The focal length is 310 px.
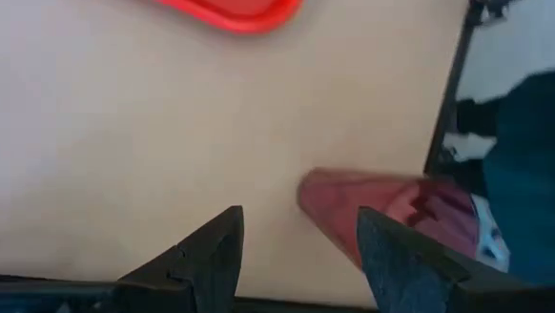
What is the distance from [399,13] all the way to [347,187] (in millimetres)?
245

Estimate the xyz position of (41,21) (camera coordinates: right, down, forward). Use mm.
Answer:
(-197, -112, 255)

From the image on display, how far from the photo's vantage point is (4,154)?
25.2 cm

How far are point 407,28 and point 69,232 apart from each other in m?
0.43

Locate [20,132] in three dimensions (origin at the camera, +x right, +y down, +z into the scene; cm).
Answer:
(-21.7, -2.0, 25.5)

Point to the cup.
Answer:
(395,215)

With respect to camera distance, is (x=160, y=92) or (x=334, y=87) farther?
(x=334, y=87)

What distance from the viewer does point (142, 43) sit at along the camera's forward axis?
0.930 feet

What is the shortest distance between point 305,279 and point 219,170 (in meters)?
0.17

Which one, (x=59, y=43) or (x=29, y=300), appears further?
(x=59, y=43)

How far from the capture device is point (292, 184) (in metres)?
0.35

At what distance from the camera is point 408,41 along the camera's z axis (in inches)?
15.33

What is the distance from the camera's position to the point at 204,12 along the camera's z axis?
27.3 cm

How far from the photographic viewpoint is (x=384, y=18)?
1.227 feet

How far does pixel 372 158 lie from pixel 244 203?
0.17 meters

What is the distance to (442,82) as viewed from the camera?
0.41m

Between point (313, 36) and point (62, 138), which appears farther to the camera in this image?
point (313, 36)

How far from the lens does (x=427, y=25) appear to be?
39.8cm
